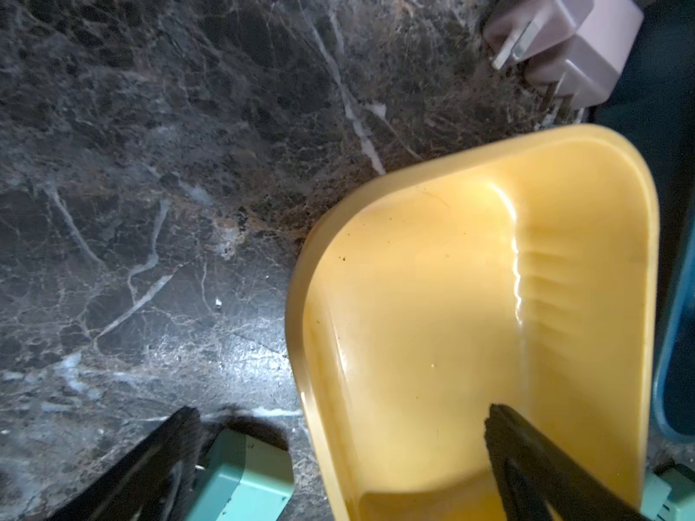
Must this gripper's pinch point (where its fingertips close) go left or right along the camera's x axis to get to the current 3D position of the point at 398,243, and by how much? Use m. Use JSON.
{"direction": "right", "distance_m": 0.032}

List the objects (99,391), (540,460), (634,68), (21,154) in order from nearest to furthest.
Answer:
(540,460), (21,154), (99,391), (634,68)

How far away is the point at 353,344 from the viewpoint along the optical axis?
17.4 cm

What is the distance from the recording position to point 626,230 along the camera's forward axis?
0.137 metres

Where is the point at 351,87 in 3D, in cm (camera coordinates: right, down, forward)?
(0.2, -8.2, 14.6)

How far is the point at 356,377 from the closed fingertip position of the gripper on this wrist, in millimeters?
85

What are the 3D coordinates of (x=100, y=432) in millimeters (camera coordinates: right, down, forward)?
(-127, 83, 149)

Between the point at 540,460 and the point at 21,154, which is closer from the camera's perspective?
the point at 540,460

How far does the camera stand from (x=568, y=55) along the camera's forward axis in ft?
0.479

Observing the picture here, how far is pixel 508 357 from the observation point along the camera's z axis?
208mm

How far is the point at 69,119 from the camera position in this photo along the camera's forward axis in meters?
0.118

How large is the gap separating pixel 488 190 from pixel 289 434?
182mm

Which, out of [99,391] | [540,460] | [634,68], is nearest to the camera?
[540,460]

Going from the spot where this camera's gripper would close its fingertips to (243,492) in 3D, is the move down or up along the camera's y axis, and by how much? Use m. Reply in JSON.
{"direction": "down", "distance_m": 0.061}

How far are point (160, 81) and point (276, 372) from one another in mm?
146

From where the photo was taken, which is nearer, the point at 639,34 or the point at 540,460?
the point at 540,460

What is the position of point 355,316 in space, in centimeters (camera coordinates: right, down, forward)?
(0.4, 3.0, 17.0)

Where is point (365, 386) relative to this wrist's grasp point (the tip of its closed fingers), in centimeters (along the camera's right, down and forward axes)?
(1.3, 2.4, 8.6)

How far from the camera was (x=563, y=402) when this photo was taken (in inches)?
7.51

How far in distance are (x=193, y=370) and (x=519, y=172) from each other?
7.87 inches

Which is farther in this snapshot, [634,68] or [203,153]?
[634,68]

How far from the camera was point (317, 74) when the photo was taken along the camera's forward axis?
14.0cm

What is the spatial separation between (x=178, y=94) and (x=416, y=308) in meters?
0.161

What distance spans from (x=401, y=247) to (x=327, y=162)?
0.198 ft

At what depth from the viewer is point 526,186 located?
163 mm

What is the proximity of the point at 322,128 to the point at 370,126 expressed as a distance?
26mm

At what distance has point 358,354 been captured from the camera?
0.578 ft
